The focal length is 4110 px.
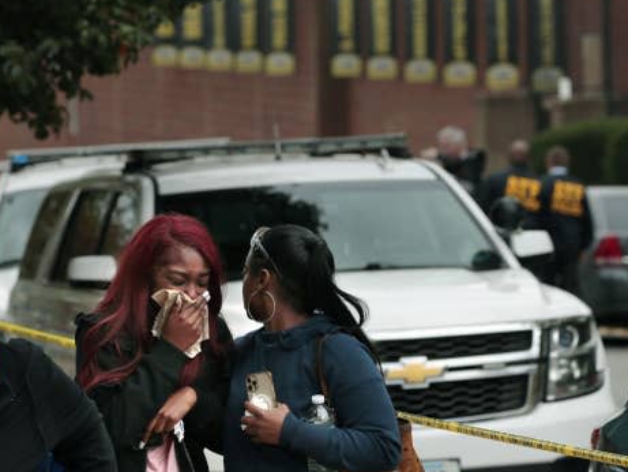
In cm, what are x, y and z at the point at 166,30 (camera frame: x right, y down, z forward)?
(-87, -122, 2438)

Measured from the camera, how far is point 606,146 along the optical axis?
7164 centimetres

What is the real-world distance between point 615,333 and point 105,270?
28193 millimetres

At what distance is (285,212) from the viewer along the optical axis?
19.8 metres

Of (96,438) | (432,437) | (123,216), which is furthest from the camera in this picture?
(123,216)

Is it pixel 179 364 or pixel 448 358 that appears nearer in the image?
pixel 179 364

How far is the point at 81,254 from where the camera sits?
71.2 ft

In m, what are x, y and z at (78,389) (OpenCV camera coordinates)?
(-0.49, 0.32, 8.61)

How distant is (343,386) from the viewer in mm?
9857

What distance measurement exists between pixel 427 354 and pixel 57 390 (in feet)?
30.6

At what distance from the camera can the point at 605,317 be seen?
40.8 meters

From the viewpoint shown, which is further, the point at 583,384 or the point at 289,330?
the point at 583,384

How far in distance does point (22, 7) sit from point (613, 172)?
157ft

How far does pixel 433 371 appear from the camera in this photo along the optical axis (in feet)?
57.9

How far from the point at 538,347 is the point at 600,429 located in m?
5.25

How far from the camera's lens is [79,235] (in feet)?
71.8

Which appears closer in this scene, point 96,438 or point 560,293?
point 96,438

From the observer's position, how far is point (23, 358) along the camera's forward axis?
8428 mm

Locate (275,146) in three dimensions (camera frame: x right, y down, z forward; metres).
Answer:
(-0.20, -0.47, 21.75)

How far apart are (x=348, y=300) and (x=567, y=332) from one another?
8460 mm

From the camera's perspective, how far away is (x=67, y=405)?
8521mm

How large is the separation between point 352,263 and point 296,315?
9.34m

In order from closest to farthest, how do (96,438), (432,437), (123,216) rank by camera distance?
(96,438), (432,437), (123,216)
